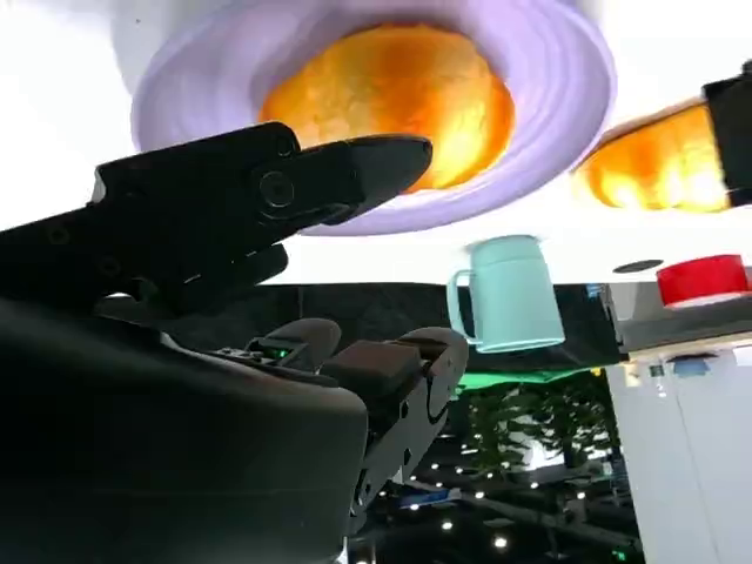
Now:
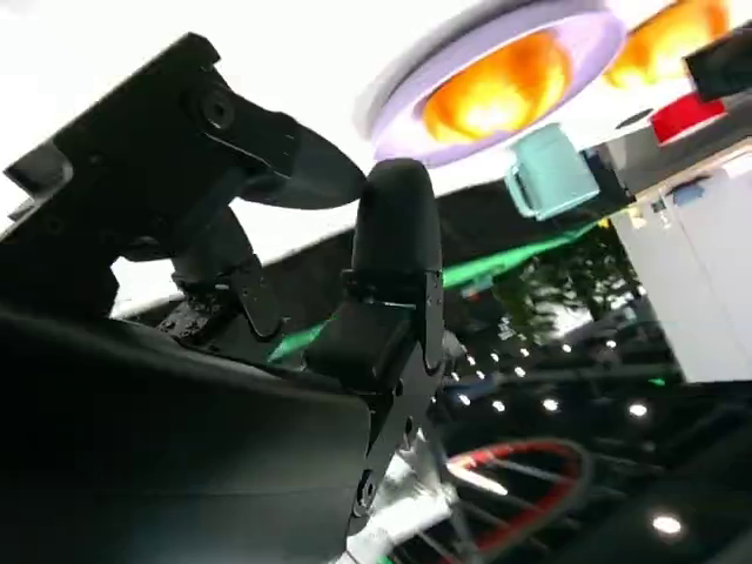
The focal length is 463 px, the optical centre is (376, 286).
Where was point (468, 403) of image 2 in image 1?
[415, 508]
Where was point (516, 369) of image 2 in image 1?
[475, 490]
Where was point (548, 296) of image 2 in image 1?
[524, 426]
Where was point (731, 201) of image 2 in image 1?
[735, 389]
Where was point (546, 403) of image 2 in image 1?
[497, 541]
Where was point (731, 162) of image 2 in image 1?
[742, 349]
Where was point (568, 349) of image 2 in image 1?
[534, 486]
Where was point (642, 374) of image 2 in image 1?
[605, 540]
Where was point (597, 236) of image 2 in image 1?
[590, 381]
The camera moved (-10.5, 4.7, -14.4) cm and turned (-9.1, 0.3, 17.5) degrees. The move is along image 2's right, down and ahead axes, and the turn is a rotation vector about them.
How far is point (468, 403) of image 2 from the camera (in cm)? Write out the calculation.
In image 1: (415, 508)
Lens distortion: small
Without the rotation = (415, 508) rotated by (9.1, -0.3, -17.5) degrees = (461, 404)
Shift in x = 461 - 468 = -7 px, too small to triangulate
Depth by eye ≈ 490.4 cm
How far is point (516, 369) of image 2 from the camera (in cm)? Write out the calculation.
In image 1: (475, 490)
Lens distortion: small
Without the rotation = (475, 490) rotated by (9.1, -0.3, -17.5) degrees = (511, 372)
Shift in x = 511 - 516 = -5 px, too small to triangulate
Depth by eye ≈ 487.1 cm
